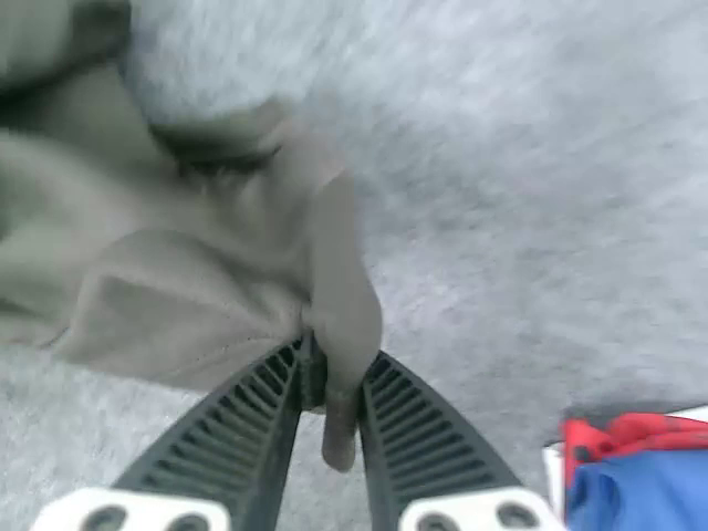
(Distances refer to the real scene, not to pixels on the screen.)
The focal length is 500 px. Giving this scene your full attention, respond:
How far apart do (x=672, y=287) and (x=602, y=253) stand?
0.051 meters

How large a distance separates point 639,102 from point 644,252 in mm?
87

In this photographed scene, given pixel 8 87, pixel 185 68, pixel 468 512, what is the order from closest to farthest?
pixel 468 512 < pixel 8 87 < pixel 185 68

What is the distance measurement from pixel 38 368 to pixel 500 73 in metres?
0.292

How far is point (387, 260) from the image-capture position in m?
0.278

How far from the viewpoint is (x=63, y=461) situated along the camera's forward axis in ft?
0.875

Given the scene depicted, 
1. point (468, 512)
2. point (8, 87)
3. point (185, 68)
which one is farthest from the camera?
point (185, 68)

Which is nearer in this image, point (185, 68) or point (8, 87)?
point (8, 87)

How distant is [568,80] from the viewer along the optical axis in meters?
0.279

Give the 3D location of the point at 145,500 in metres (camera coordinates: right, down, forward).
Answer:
(-0.032, 0.034, 0.073)

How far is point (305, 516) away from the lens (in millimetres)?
288

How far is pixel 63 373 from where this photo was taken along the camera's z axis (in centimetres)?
26.2

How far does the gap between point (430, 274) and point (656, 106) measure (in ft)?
0.533

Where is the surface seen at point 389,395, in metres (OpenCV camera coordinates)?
(0.006, 0.029, 0.111)

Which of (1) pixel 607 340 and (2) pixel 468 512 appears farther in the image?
(1) pixel 607 340

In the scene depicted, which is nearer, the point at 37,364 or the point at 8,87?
the point at 8,87

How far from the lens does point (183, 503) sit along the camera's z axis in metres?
0.073

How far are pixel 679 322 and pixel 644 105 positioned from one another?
0.132 m

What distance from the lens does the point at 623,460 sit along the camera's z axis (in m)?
0.261

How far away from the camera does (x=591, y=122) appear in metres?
0.283

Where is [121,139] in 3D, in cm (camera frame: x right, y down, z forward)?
(-10.8, -5.6, 22.1)

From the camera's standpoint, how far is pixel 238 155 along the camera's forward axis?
0.758 feet
